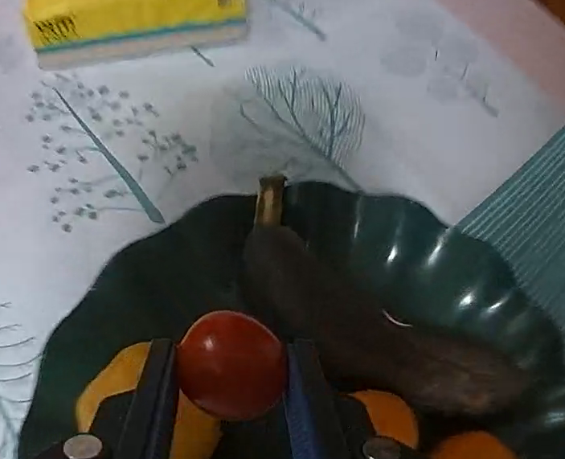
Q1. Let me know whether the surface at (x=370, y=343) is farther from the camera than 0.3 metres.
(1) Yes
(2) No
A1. (2) No

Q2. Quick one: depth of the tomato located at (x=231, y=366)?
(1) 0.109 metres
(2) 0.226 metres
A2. (1) 0.109 metres

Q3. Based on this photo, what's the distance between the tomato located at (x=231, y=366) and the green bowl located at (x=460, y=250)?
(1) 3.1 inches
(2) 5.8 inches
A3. (2) 5.8 inches

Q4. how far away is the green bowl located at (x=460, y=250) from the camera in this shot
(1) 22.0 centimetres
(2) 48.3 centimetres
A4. (1) 22.0 centimetres

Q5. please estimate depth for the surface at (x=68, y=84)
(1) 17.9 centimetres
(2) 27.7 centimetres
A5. (2) 27.7 centimetres

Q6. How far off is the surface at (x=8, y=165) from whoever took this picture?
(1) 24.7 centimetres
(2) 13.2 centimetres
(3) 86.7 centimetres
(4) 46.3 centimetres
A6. (1) 24.7 centimetres

